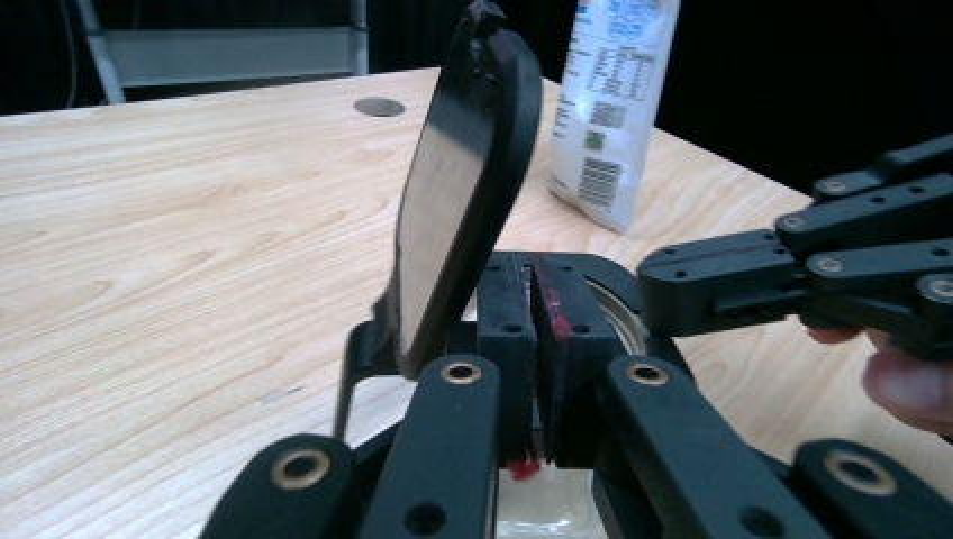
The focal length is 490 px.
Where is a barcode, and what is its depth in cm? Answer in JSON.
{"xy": [601, 171], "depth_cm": 33.6}
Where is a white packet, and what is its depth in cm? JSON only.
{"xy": [623, 28], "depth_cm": 29.6}
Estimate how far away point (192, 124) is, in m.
0.395
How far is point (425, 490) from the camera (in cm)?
5.1
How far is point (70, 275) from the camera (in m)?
0.248
